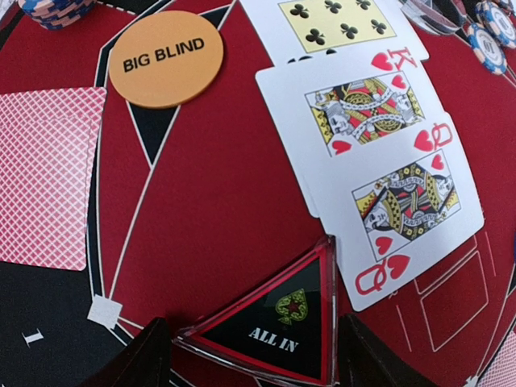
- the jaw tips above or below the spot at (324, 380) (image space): above
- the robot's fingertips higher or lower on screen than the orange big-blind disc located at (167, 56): lower
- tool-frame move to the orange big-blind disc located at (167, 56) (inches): left: 1.4, up: 3.6 and forward: 2.1
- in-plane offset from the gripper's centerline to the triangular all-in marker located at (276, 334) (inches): right: 0.3 and down: 0.0
